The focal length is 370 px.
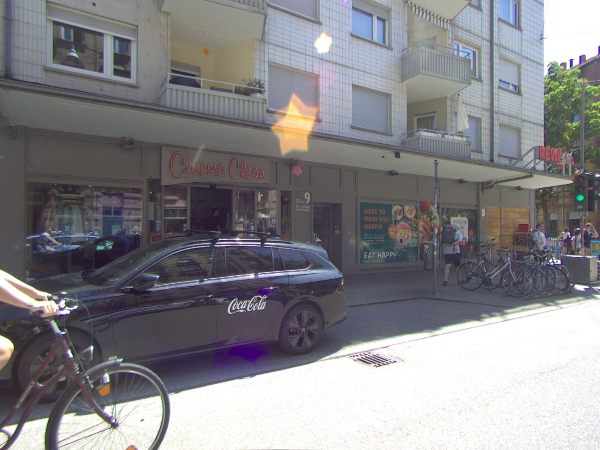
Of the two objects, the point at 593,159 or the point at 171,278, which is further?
the point at 593,159

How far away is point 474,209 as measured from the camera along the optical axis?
618 inches

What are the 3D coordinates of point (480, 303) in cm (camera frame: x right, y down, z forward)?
(386, 161, 814)

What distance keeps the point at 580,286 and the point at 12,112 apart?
14.0 m

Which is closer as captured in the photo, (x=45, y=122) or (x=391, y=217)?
(x=45, y=122)

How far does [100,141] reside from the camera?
8076 millimetres

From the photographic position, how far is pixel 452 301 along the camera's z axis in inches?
328

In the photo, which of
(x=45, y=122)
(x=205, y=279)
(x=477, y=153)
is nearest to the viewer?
(x=205, y=279)

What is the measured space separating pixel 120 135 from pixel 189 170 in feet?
5.61

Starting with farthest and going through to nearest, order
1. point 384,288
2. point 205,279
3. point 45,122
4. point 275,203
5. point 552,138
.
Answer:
1. point 552,138
2. point 275,203
3. point 384,288
4. point 45,122
5. point 205,279

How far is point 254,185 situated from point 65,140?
4798 millimetres

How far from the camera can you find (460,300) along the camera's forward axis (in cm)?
833

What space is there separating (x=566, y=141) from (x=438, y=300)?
35.5 metres

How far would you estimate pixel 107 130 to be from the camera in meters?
7.83

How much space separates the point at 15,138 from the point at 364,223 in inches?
376

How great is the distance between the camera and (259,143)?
935 centimetres

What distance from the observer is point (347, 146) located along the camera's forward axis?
993 centimetres

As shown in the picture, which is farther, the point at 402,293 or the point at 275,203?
the point at 275,203

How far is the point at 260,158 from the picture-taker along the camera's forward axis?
10.2 meters

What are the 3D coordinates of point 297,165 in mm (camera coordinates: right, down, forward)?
(-92, -1669, 10880)

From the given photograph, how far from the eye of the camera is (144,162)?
855cm

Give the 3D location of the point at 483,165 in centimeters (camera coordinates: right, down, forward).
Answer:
(636, -198, 1322)

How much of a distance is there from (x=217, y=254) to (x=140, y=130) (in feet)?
13.4
